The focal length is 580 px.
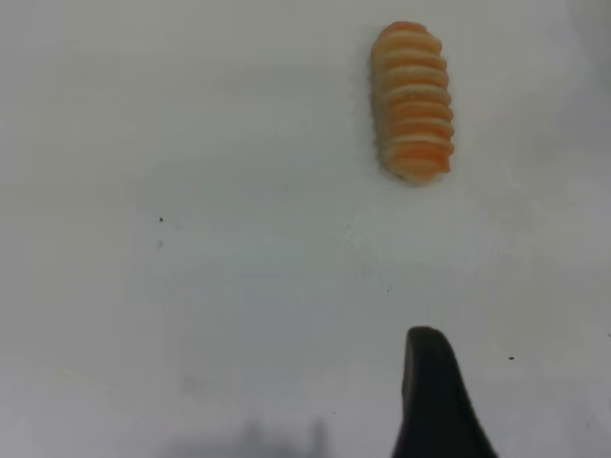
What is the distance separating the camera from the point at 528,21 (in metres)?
0.561

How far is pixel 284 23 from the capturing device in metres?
0.544

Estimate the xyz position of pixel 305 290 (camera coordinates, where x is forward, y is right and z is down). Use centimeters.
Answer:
(46.7, -0.6, 4.4)

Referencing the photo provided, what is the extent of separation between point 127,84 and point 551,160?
37.7cm

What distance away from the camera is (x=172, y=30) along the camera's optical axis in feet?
1.754

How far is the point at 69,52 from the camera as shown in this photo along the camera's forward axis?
521 millimetres

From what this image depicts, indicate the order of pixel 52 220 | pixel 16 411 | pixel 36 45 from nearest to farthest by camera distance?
pixel 16 411 < pixel 52 220 < pixel 36 45

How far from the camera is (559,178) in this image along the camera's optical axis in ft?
1.678

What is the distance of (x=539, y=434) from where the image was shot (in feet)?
1.457

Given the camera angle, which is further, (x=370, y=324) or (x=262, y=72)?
(x=262, y=72)

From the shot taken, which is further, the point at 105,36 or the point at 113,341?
the point at 105,36

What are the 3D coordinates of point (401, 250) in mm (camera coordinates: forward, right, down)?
(482, 74, 12)

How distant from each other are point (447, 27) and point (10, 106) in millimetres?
396

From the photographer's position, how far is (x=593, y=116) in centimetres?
53.2

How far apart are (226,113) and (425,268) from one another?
21.7 cm

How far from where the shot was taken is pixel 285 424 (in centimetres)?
43.5

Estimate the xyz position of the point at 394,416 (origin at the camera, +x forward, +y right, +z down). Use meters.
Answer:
(0.441, 0.062, 0.136)

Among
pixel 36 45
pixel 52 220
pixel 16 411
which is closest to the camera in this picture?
pixel 16 411

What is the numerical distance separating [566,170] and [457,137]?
9.8 centimetres

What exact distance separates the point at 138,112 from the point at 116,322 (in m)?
0.182

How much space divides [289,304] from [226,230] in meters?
0.081

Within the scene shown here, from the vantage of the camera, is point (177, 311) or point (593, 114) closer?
point (177, 311)

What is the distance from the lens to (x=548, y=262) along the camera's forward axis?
0.487 m
